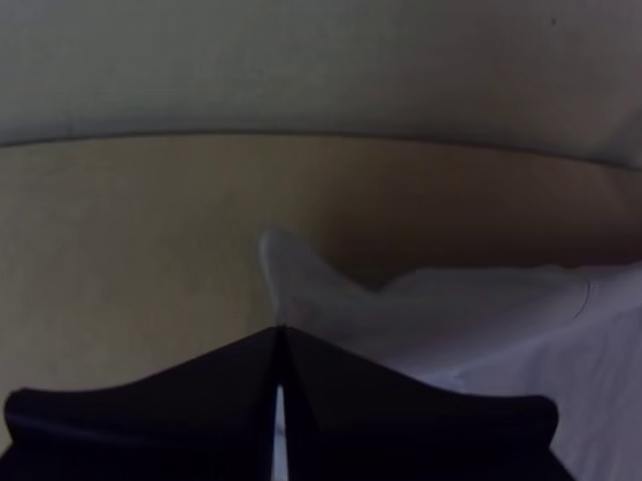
the spot at pixel (552, 187) range from camera ... 39.1 centimeters
deeper of the spot at pixel (312, 153) and the spot at pixel (160, 325) ... the spot at pixel (312, 153)
true distance the spot at pixel (552, 187) to the spot at pixel (312, 153) ... 27.7 centimeters
farther target (the spot at pixel (193, 377), the spot at pixel (574, 136)) ... the spot at pixel (574, 136)
Euclidean distance the spot at pixel (160, 325) to the spot at pixel (192, 109) ... 18.7 centimeters
the spot at pixel (504, 39) distance from lens ... 29.1 centimeters
